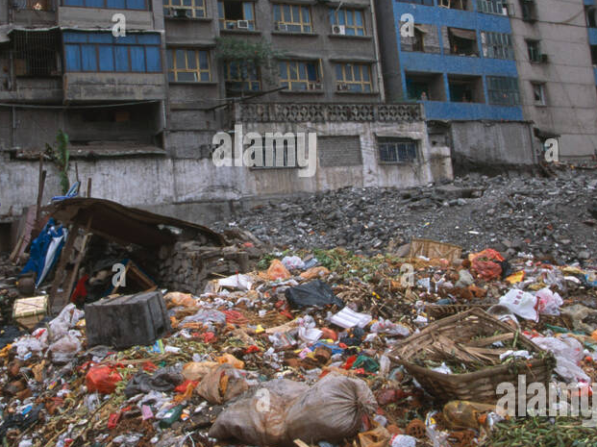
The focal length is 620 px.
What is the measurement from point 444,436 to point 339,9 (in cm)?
2886

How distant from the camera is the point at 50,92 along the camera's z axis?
23.4 m

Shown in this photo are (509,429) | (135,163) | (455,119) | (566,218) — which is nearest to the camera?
(509,429)

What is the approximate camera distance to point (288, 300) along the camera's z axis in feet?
25.2

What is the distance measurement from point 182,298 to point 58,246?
5386mm

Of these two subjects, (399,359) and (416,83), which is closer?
(399,359)

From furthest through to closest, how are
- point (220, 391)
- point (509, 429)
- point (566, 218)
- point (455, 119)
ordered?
point (455, 119) > point (566, 218) > point (220, 391) > point (509, 429)

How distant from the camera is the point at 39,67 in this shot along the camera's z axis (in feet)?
76.7

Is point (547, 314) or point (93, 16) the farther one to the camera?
point (93, 16)

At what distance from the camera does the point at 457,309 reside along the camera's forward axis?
6863mm

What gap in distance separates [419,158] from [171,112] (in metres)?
11.0

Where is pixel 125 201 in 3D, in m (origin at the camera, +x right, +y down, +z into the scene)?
(-6.32, -0.82, 22.26)

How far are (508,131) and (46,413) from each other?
28.8 metres

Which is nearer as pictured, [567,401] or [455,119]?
[567,401]

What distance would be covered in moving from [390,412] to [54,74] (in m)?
22.6

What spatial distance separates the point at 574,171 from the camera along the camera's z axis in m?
31.3

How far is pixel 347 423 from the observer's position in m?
3.83

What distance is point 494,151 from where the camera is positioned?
30.1m

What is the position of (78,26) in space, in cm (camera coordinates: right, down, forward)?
(-850, -761, 2315)

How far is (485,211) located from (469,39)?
22.6 m

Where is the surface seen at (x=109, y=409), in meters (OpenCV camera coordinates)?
(-1.50, 1.46, 4.90)

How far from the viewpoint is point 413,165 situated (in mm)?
27582

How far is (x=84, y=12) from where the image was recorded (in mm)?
23352
